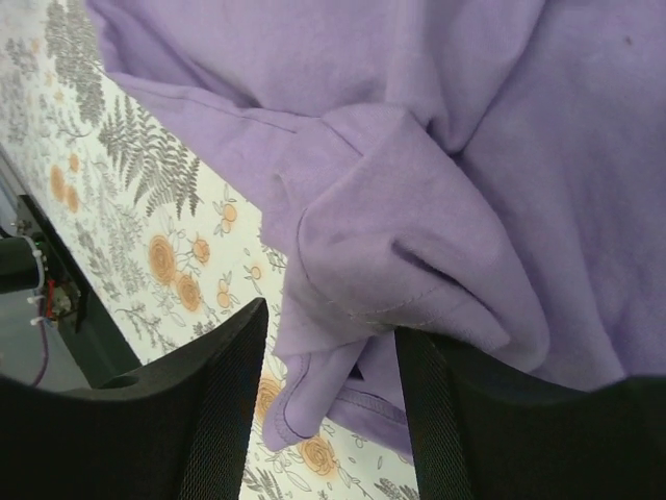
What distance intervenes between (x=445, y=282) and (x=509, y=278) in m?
0.017

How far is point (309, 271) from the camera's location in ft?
0.409

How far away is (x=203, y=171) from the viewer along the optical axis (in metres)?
0.273

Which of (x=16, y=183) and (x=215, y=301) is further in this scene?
(x=16, y=183)

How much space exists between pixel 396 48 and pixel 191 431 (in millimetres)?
115

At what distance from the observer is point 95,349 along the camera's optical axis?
0.441 m

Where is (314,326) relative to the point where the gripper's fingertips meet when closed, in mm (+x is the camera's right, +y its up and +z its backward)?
(-6, -9, -10)

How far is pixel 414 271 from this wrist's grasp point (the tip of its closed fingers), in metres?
0.047

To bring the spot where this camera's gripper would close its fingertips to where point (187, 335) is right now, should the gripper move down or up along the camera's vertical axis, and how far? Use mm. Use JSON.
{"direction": "down", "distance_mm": 44}

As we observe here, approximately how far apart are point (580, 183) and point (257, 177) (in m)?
0.123

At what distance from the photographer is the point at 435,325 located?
0.110 meters

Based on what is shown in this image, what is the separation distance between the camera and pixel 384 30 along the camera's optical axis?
0.138 m

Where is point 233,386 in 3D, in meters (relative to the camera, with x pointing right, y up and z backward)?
(-0.024, -0.032, -0.097)

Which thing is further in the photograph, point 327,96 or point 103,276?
point 103,276

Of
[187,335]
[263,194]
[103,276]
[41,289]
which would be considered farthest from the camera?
[41,289]

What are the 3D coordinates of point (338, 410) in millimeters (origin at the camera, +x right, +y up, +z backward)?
(3, -74, -194)

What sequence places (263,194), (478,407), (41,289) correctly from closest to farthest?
(478,407) < (263,194) < (41,289)

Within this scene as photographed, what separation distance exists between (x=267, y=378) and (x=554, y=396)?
0.219 m

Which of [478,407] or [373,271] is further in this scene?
[373,271]

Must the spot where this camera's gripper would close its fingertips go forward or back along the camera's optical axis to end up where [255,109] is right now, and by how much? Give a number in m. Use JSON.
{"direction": "forward", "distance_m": 0.032}

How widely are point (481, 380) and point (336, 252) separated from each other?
56 mm

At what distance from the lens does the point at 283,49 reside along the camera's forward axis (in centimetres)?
16.2

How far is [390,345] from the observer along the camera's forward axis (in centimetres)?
17.2

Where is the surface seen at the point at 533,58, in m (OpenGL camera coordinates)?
(0.063, 0.062, -0.128)

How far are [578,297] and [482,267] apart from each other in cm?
3.8

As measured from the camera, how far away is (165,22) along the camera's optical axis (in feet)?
0.695

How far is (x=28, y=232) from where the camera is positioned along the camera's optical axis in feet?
1.669
